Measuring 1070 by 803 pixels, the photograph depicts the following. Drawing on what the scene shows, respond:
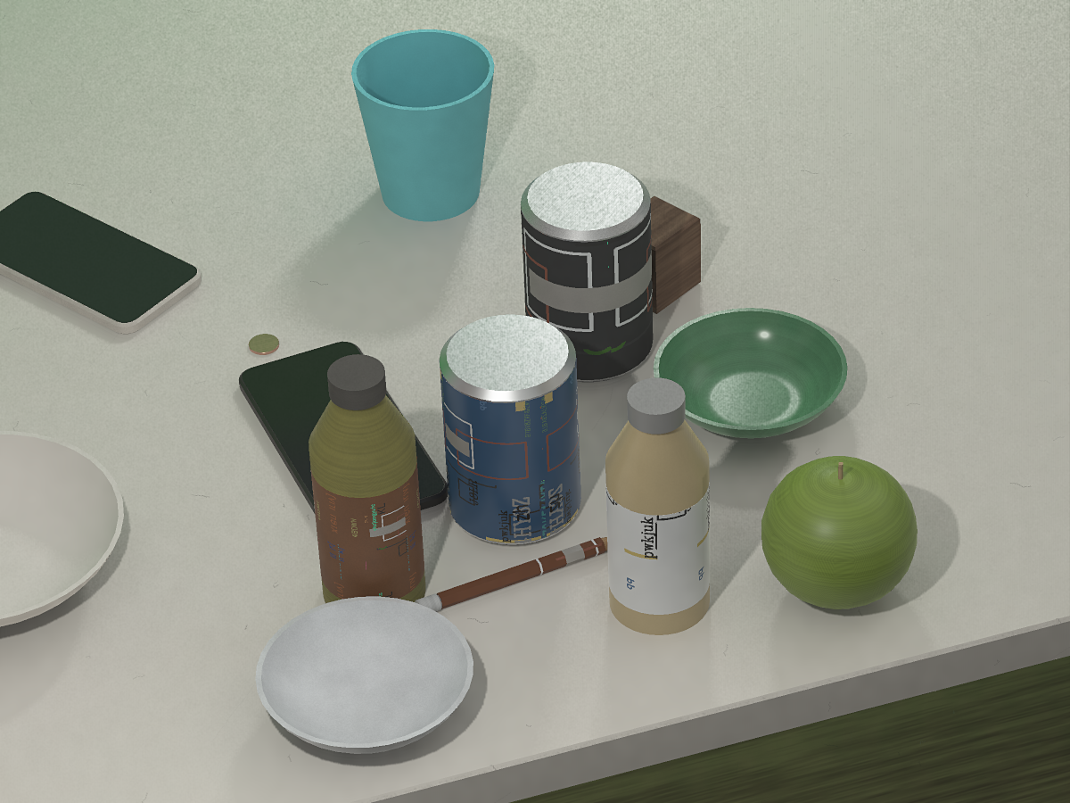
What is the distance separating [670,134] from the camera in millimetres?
2298

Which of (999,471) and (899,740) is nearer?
(999,471)

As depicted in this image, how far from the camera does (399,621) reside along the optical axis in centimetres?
193.0

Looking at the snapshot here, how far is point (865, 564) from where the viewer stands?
190.7 centimetres

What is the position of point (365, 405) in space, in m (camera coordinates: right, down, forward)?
(-0.088, 0.002, 1.877)

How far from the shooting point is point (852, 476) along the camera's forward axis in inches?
75.59

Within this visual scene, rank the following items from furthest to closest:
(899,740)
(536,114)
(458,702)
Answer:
1. (899,740)
2. (536,114)
3. (458,702)

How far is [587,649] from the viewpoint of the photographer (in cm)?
193.6

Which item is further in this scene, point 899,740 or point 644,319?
point 899,740

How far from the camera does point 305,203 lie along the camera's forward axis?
225.4 centimetres

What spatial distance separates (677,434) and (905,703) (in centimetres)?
128.0

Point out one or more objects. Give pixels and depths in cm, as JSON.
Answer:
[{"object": "coin", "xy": [264, 344], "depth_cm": 214.4}]

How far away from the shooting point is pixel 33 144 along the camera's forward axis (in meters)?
2.313

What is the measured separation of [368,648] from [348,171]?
44.5cm

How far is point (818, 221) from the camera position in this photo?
2.222m

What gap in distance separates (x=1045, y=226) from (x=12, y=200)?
0.640 m

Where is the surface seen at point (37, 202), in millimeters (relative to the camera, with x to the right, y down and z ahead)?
(-309, -123, 2251)

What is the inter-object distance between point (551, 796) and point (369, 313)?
0.959 meters
